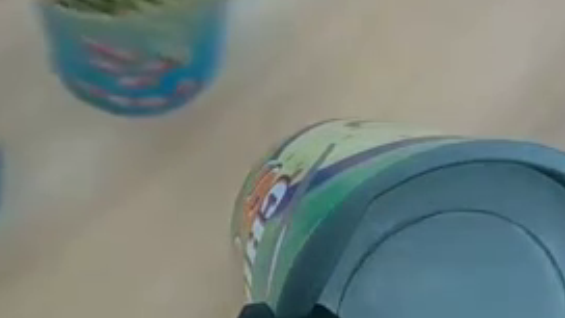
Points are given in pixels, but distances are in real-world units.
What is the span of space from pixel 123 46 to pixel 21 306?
97 mm

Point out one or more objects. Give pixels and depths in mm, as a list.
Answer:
- light wood shelf (480,5): 301 mm

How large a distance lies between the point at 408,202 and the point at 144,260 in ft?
0.463

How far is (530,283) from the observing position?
12.1 centimetres

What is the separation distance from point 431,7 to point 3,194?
0.620 ft

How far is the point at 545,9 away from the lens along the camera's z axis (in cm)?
30.7

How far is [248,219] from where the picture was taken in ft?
0.514

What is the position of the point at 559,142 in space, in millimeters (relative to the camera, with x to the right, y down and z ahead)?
(131, -7, 337)

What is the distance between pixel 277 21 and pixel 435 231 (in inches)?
6.88

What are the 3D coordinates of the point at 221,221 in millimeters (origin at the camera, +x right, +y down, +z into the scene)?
(-23, 23, 247)

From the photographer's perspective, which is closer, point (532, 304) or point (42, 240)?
point (532, 304)

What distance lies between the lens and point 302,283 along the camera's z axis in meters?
0.107

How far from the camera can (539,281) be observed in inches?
4.76

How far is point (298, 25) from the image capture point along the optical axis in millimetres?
279

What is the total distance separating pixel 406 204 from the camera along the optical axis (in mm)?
118

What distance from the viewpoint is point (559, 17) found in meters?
0.307

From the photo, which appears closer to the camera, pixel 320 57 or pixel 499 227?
pixel 499 227

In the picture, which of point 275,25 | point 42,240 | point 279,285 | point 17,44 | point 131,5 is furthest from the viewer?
point 275,25
